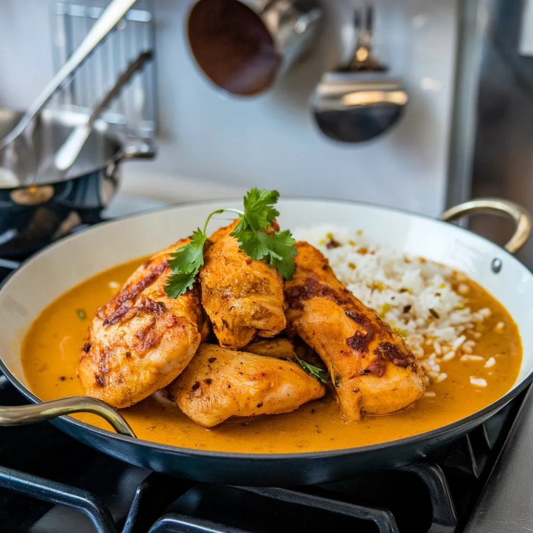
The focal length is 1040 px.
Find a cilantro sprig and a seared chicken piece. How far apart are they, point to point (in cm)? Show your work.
Cilantro sprig: pixel (246, 238), depth ≈ 60.0 cm
Seared chicken piece: pixel (350, 341), depth ≈ 58.4 cm
Difference across the image ≈ 8.2 cm
Depth difference = 60.0 − 58.4 = 1.6 cm
Distance = √(difference across the image² + depth difference²) = √(8.2² + 1.6²) = 8.4 cm
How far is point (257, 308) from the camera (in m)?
0.564
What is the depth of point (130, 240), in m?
0.802
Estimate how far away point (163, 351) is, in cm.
55.5
